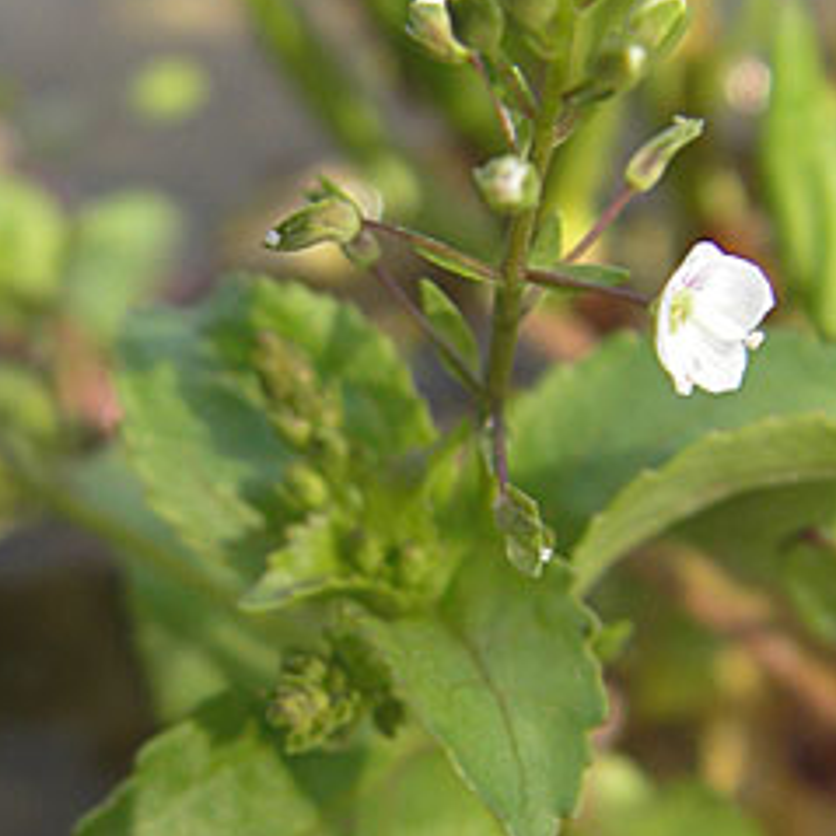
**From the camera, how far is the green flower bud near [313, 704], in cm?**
9.5

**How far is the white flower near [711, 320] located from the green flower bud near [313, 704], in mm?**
23

